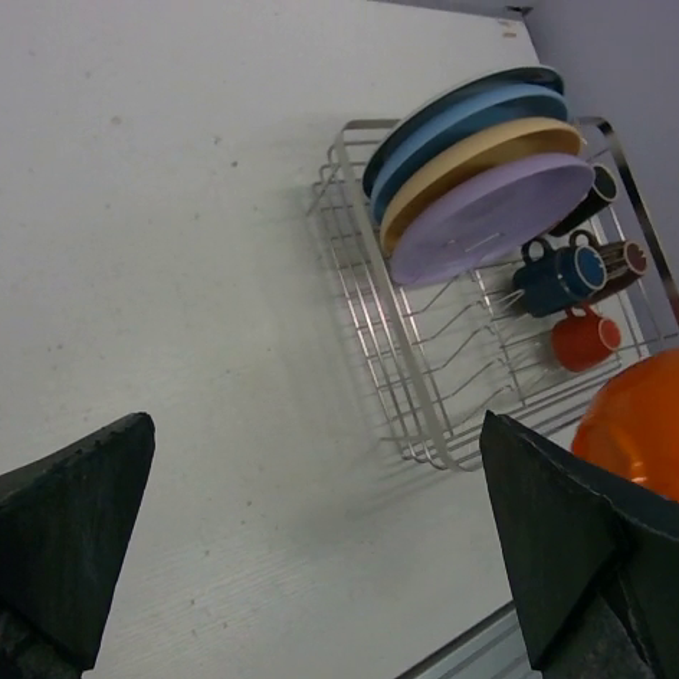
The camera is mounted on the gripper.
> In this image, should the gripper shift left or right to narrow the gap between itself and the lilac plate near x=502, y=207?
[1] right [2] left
[1] right
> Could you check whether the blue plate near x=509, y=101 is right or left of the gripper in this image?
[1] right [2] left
[1] right
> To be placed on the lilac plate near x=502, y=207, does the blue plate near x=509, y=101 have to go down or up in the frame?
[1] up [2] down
[2] down
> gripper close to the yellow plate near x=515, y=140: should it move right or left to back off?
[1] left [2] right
[1] left
